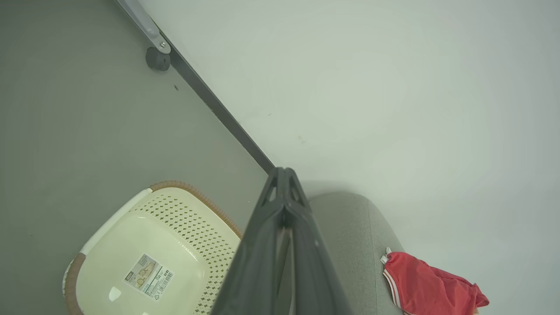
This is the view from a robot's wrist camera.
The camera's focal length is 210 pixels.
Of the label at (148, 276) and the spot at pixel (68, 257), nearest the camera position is the spot at pixel (68, 257).
